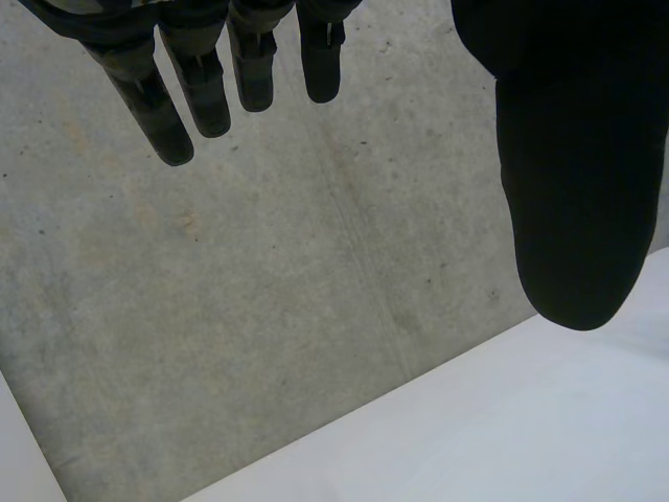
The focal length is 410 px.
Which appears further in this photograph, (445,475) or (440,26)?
(440,26)

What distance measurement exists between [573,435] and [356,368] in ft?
1.128

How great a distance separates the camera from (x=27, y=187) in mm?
593

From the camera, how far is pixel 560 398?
533mm

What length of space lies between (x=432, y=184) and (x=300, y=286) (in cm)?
30.0

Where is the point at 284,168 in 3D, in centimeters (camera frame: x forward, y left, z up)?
(68.1, 8.4, 14.2)

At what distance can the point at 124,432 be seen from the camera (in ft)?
2.076

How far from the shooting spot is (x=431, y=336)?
750 mm

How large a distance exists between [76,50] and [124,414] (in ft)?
1.822

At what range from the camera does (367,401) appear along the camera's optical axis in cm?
72.1

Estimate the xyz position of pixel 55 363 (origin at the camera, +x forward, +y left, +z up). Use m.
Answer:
(0.608, 0.418, -0.163)

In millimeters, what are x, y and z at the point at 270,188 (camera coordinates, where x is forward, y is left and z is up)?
(677, 107, 108)

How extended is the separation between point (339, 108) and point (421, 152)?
167mm

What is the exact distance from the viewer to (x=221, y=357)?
66.4cm

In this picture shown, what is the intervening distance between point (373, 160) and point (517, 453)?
48.8cm

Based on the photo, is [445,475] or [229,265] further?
[229,265]

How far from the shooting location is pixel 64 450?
0.613 m

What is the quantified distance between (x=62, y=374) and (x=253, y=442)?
1.023 feet

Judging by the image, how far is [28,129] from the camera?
23.28 inches

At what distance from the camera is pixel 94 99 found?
611 mm
